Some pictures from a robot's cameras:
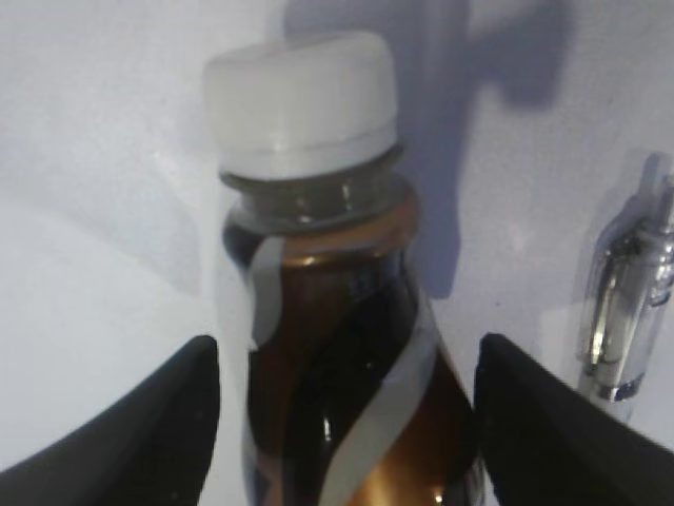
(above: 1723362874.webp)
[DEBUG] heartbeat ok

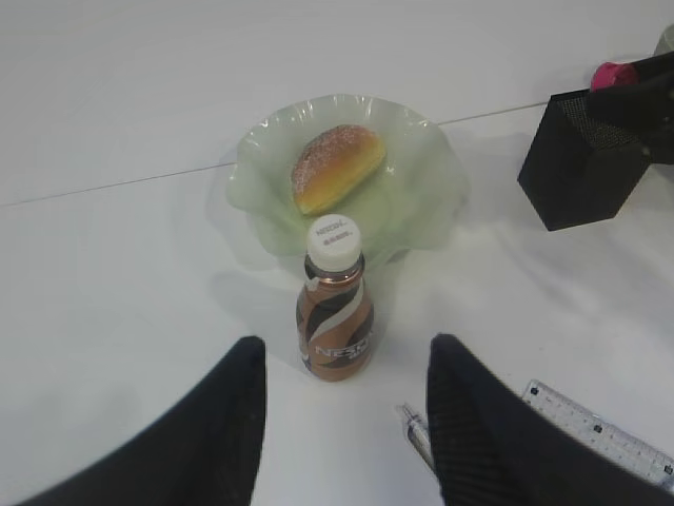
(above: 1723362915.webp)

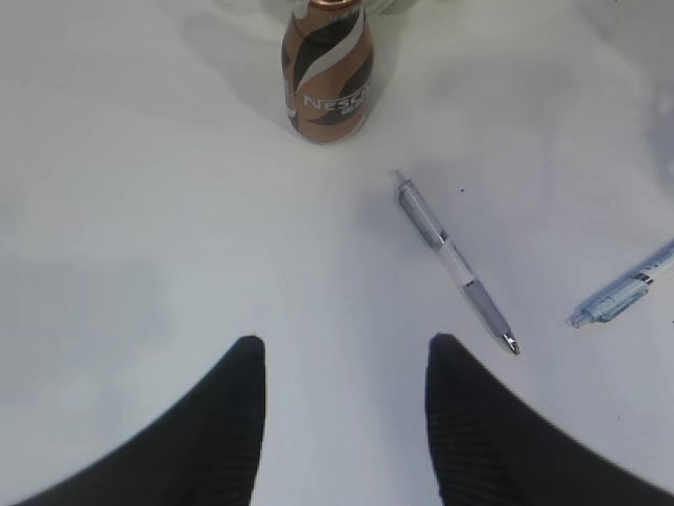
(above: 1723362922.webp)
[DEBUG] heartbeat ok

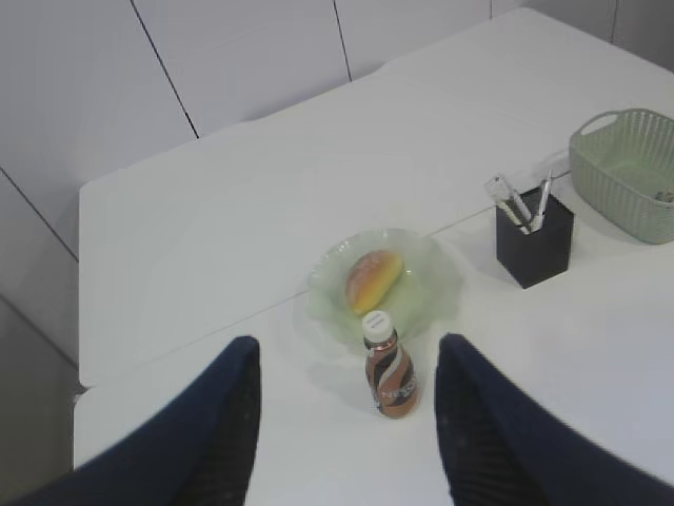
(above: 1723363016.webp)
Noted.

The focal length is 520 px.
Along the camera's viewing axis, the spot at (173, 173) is 45.2 inches out.
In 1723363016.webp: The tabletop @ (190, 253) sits 37.2 inches from the camera.
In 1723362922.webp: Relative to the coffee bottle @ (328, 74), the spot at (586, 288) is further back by 2.5 inches.
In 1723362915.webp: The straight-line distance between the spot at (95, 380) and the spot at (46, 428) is 1.8 inches.
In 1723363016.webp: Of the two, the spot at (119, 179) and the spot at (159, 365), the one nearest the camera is the spot at (159, 365).
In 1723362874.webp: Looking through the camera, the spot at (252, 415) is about 4.1 inches away.
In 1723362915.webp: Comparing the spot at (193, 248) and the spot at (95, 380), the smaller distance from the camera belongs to the spot at (95, 380).
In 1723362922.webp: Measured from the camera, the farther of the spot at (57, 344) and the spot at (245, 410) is the spot at (57, 344).
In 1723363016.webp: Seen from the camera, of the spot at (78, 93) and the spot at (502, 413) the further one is the spot at (78, 93).
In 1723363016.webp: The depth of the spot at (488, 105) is 41.3 inches.
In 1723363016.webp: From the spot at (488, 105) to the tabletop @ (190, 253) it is 25.7 inches.
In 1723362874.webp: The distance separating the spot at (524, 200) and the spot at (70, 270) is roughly 4.6 inches.
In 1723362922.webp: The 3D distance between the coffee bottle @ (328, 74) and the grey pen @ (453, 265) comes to 6.0 inches.
